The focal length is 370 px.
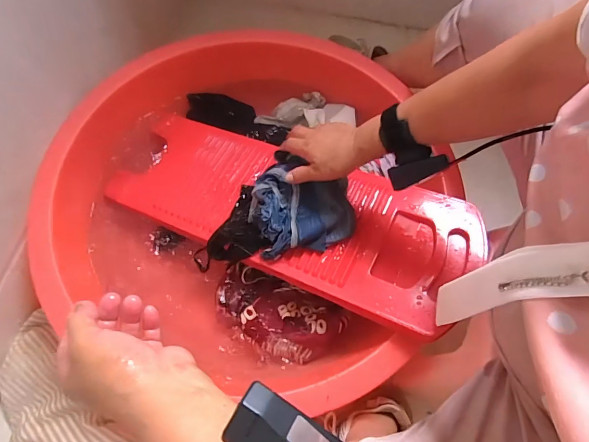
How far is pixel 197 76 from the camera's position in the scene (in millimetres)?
732

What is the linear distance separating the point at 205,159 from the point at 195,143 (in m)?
0.048

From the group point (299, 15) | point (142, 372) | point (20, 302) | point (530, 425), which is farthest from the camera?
point (299, 15)

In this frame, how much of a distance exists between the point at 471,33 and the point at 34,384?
84.6 centimetres

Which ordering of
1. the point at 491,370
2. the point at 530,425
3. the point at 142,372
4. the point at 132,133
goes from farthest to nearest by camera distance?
the point at 132,133
the point at 491,370
the point at 530,425
the point at 142,372

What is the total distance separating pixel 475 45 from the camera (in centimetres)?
51.3

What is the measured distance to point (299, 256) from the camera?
22.05 inches

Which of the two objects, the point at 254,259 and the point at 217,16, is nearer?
the point at 254,259

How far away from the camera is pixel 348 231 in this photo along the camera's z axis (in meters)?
0.543

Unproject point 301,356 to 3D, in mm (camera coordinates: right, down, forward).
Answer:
(12, 220, 601)

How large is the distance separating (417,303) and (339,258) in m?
0.122

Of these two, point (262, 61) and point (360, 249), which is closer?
point (360, 249)

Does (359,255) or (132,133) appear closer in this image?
(359,255)

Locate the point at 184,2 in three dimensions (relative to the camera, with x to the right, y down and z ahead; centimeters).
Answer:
(-30.4, -60.1, 101.3)

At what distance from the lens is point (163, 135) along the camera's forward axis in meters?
0.724

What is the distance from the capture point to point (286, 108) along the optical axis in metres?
0.744

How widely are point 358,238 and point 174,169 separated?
37.0 centimetres

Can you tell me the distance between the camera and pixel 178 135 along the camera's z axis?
0.727 meters

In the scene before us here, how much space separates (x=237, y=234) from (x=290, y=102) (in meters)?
0.325

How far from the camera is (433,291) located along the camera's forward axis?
0.507m

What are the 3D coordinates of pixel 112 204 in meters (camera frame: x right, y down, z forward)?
(-0.326, -0.030, 0.659)

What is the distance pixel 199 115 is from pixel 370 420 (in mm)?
614

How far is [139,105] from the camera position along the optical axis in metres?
0.726
